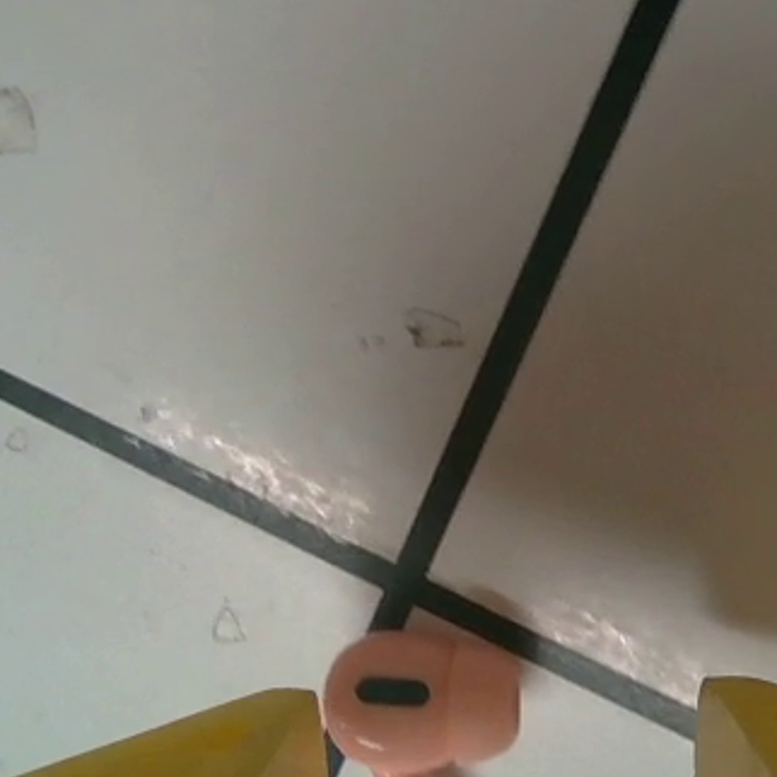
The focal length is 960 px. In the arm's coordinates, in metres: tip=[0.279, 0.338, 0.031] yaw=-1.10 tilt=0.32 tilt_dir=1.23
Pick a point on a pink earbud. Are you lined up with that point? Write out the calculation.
Pink earbud: pixel (418, 703)
Where the gripper would land: (538, 644)
Error right in the picture ≈ -0.011 m
Error up in the picture ≈ -0.002 m
Picture right, in the arm's axes = (cos(yaw), sin(yaw)) = (cos(-1.10), sin(-1.10)) = (0.454, -0.891)
Picture up, in the arm's axes = (-sin(yaw), cos(yaw)) = (0.891, 0.454)
Move = error right * picture right + error up * picture up = -0.011 * (0.454, -0.891) + (-0.002) * (0.891, 0.454) = (-0.007, 0.009) m
Goal = tip + move = (0.279, 0.338) + (-0.007, 0.009) = (0.272, 0.347) m
Distance to move = sqrt((-0.007)^2 + 0.009^2) = 0.011 m
Lined up (within 0.02 m)? 0.011 < 0.02, so yes
